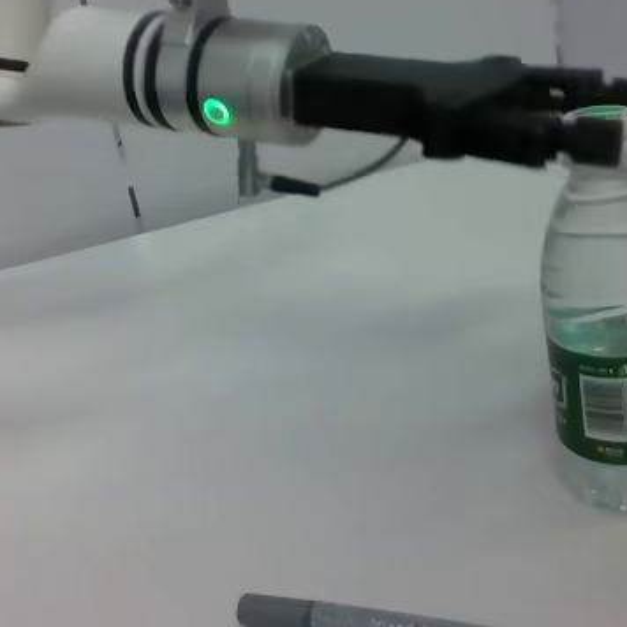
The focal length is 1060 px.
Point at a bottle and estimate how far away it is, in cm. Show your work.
Pixel: (613, 328)
Opposite edges: (603, 106), (623, 510)
Span in the image = √((623 − 603)² + (510 − 106)²) = 404 px
Actual span ≈ 18.0 cm
Depth = focal length × actual span ÷ span in the image = 1060 × 18.0 ÷ 404 = 47.2 cm
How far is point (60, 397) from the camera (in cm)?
65.5
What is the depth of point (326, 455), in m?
0.554
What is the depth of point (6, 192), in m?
0.871
